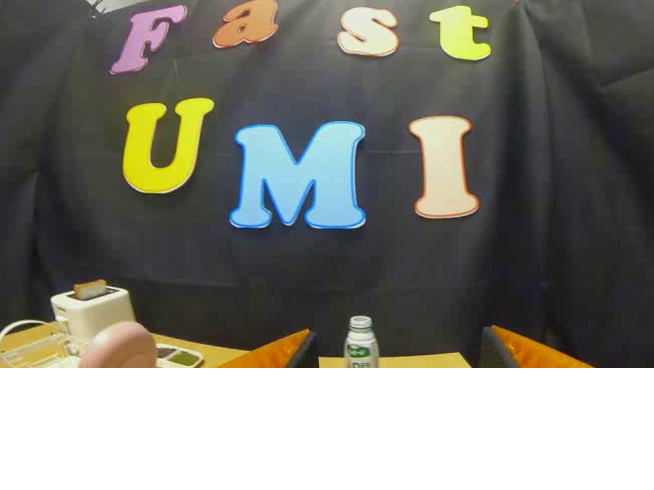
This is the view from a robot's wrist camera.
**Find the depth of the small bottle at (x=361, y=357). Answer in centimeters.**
47.6 centimeters.

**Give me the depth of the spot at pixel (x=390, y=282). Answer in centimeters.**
76.7 centimeters.

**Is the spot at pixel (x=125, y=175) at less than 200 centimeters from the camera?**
Yes.

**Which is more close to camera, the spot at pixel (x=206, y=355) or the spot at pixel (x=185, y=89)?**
The spot at pixel (x=206, y=355).

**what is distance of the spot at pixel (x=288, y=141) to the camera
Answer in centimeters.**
87.7 centimeters.

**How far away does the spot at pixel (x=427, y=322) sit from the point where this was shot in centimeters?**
73.4 centimeters.

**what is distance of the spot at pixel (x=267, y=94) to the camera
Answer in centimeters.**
91.7 centimeters.

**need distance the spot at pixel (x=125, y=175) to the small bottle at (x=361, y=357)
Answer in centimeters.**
88.1 centimeters.

